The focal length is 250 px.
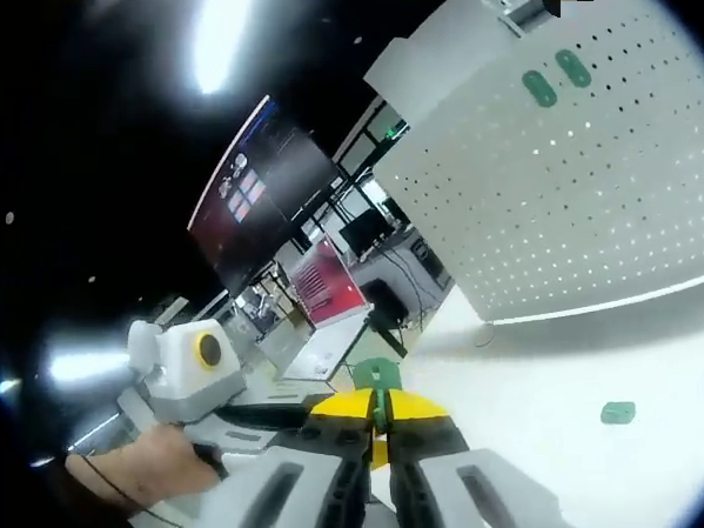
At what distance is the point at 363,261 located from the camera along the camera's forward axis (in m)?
2.869

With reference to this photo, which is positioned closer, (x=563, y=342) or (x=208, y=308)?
(x=563, y=342)

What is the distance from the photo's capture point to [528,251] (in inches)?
11.33

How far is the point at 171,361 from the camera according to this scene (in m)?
0.122

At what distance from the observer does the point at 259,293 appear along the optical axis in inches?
205.46

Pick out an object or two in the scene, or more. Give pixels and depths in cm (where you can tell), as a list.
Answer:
- green clip (618,413)
- thin hook (379,418)
- pegboard (597,196)
- white tabletop (550,373): 23.5 cm

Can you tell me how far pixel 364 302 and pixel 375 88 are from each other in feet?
9.626

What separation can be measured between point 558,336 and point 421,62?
9.685 ft

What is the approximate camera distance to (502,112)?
206 mm

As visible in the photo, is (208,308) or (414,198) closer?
(414,198)

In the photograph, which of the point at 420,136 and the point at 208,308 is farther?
the point at 208,308

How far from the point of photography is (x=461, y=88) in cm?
22.1

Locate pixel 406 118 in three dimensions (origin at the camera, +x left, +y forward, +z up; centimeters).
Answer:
(-59.4, 252.5, 173.0)

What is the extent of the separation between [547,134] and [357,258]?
116.92 inches

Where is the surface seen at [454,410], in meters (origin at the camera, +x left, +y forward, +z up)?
(-0.157, 0.319, -0.233)

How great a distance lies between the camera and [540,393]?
0.224 m

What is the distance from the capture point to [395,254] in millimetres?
2527

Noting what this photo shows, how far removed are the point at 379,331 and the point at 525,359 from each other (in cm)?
60.5
